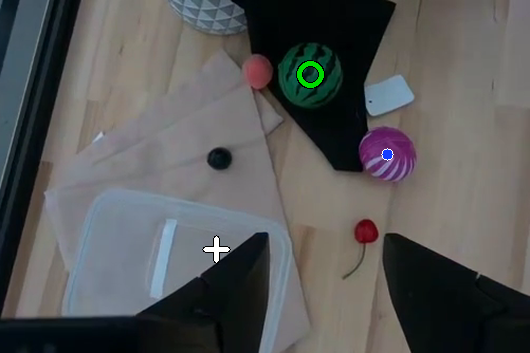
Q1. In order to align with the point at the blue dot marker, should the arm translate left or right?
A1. Right

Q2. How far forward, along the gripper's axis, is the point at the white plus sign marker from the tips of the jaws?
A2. 21.6 cm

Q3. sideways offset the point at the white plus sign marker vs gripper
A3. Left by 9.5 cm

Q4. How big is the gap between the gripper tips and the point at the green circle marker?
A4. 23.9 cm

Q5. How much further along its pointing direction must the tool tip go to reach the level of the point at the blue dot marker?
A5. 20.5 cm

